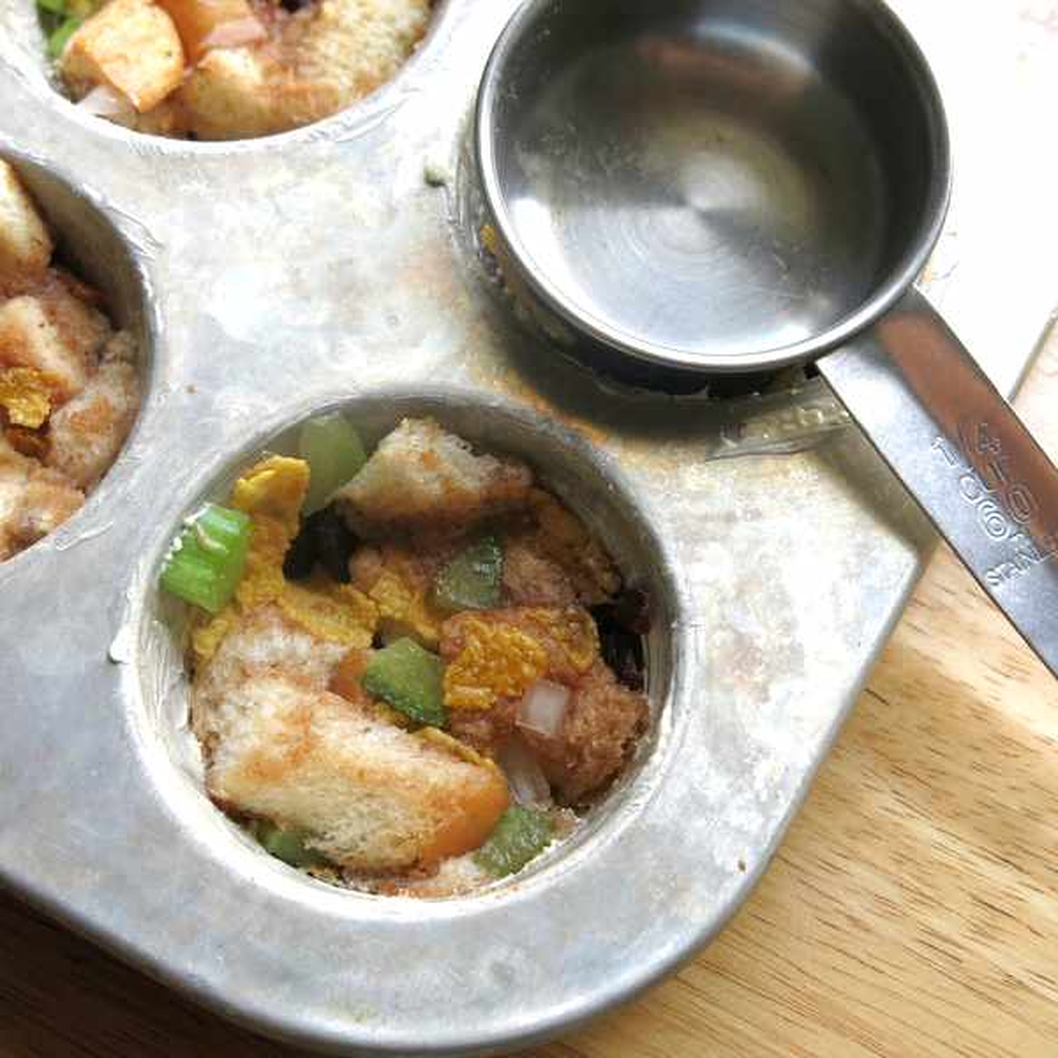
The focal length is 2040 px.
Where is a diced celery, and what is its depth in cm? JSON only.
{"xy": [208, 558], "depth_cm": 26.3}
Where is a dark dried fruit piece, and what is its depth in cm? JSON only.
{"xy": [625, 635], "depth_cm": 27.5}
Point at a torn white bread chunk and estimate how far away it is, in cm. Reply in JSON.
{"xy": [348, 776], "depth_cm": 25.5}
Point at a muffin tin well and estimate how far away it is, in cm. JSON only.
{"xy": [489, 436], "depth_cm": 27.5}
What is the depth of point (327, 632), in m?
0.272
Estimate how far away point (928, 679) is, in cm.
27.9
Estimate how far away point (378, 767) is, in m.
0.255
